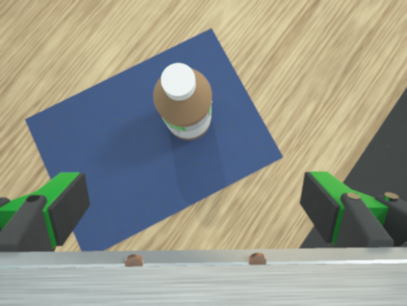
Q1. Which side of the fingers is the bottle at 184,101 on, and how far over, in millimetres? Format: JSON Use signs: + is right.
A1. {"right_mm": -11}

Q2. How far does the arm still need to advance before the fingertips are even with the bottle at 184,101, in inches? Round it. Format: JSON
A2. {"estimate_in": 5}

